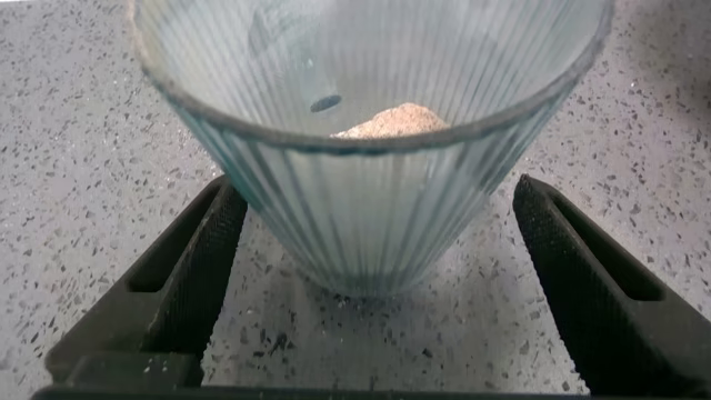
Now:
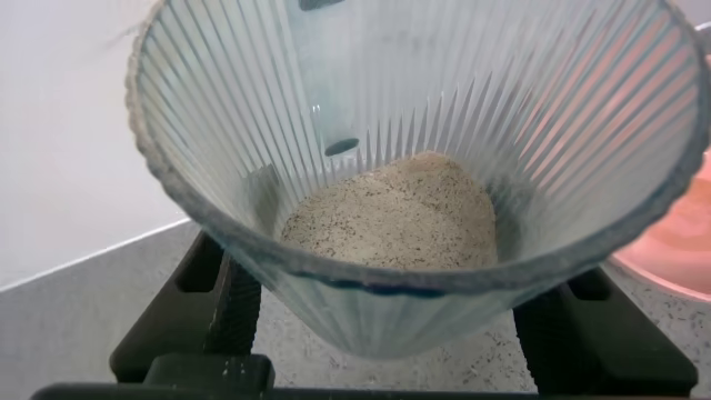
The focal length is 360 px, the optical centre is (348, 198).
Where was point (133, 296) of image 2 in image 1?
out of view
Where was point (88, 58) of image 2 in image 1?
out of view
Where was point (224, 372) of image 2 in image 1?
on the gripper
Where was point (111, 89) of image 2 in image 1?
out of view
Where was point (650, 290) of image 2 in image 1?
out of view
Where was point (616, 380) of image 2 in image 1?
on the gripper
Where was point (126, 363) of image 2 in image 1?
on the gripper
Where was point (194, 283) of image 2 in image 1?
on the gripper
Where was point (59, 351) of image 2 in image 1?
out of view
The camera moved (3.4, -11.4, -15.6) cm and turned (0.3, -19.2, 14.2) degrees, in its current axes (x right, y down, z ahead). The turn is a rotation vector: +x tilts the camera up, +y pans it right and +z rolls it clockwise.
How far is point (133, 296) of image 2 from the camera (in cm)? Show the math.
Match in image 1: out of view, so can't triangulate
Depth by eye ≈ 47.0 cm
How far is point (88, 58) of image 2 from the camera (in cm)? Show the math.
Match in image 1: out of view, so can't triangulate
Depth by eye ≈ 30.3 cm
